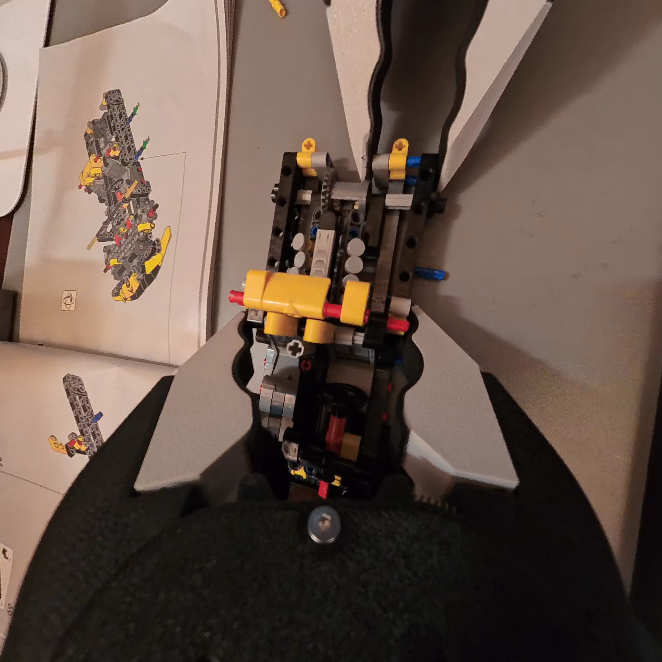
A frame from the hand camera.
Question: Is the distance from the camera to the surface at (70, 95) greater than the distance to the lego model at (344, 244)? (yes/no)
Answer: yes

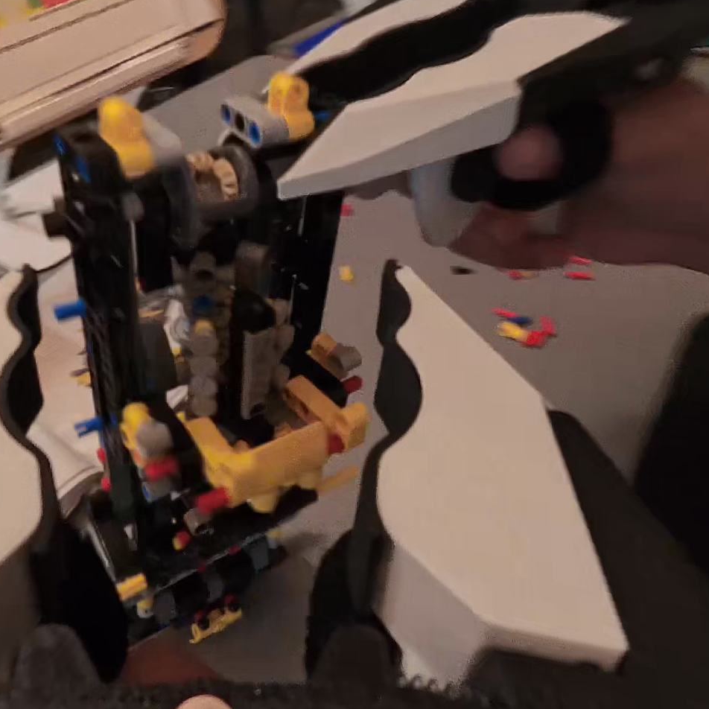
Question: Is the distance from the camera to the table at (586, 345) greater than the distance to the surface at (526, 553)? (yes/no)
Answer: yes

